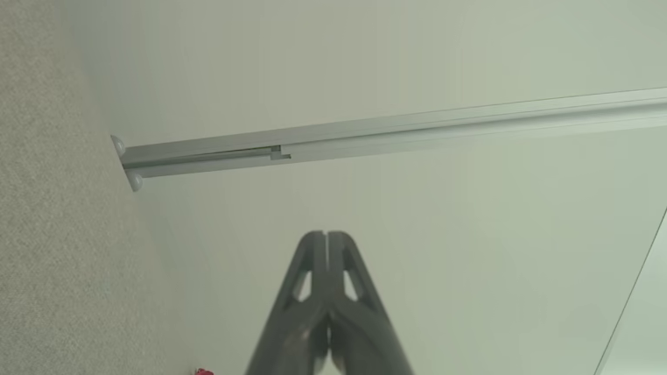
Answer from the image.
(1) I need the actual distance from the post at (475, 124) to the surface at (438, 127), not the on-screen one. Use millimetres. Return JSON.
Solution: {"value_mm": 56}
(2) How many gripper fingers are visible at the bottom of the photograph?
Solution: Two fingers.
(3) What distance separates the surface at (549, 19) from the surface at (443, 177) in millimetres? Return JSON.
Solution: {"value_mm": 263}
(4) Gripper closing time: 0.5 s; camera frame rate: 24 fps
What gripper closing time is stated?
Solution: The stated gripper closing time is 0.5 s.
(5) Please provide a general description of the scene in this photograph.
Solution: The photograph shows plain, pale panels with a long metal post running across the upper part of the view. A speckled grey surface occupies the left side. A grey two-fingered gripper extends into the view from the bottom edge.
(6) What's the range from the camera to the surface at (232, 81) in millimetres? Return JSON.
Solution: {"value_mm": 586}
